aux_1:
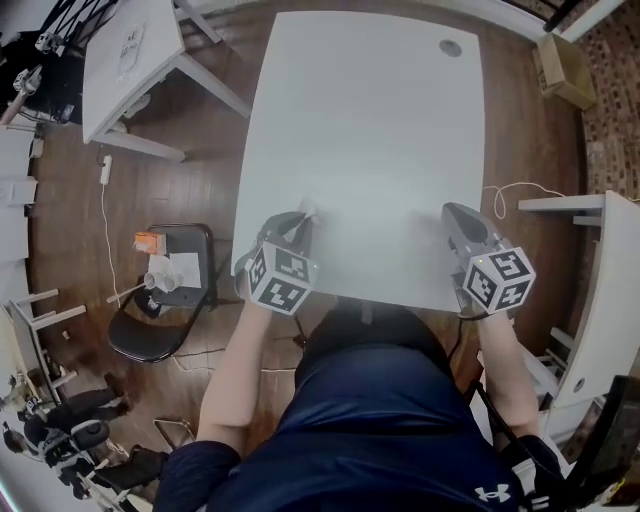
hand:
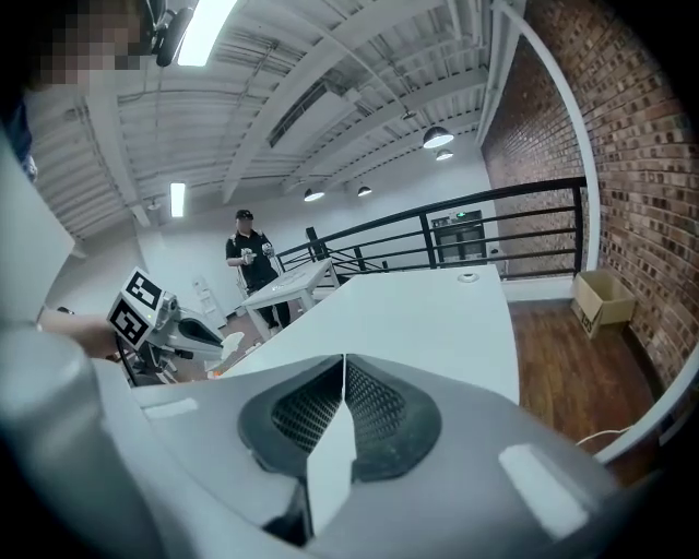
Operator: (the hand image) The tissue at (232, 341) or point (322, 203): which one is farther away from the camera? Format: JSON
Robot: {"value": "point (322, 203)"}
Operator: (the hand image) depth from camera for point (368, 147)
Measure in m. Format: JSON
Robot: {"value_m": 3.62}
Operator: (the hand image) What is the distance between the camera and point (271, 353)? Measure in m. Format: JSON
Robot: {"value_m": 0.42}
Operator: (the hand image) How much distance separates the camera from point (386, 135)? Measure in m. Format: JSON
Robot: {"value_m": 3.16}
